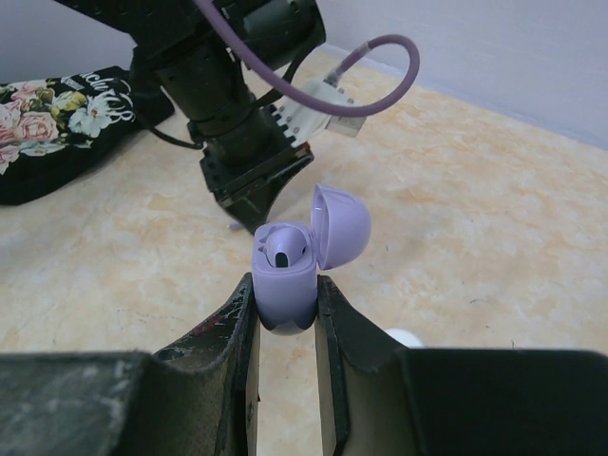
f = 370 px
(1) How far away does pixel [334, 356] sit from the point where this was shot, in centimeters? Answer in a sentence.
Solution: The distance between the lens and pixel [334, 356] is 8.0 cm.
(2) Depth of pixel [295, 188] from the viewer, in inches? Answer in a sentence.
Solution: The z-distance from the camera to pixel [295, 188] is 18.5 in.
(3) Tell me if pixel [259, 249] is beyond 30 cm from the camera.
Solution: No
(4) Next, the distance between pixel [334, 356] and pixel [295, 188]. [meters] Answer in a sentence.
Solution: Measured point to point, pixel [334, 356] and pixel [295, 188] are 0.398 m apart.
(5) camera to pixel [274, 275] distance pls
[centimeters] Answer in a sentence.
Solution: In camera coordinates, pixel [274, 275] has a depth of 10.7 cm.
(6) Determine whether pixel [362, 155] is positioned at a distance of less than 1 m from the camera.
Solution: Yes
